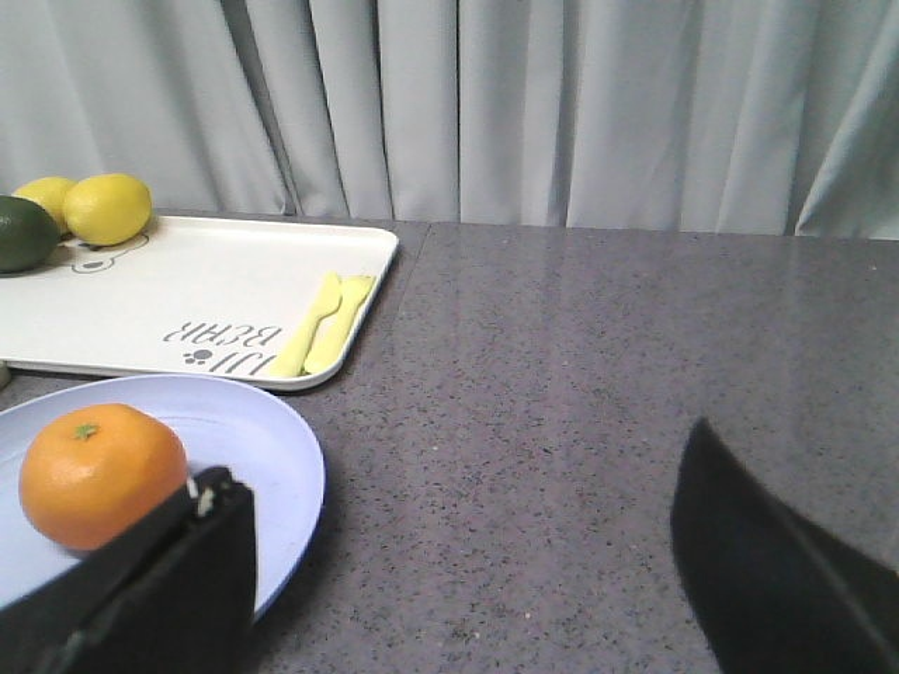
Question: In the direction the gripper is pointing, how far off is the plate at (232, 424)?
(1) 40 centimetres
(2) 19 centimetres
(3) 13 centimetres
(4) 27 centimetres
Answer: 4

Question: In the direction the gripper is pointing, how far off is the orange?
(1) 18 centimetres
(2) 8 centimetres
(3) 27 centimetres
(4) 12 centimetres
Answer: 1

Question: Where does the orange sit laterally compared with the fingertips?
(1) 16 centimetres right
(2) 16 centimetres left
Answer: 2

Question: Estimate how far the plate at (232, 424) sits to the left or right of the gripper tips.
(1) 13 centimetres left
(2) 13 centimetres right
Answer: 1

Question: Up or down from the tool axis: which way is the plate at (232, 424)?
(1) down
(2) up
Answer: 1

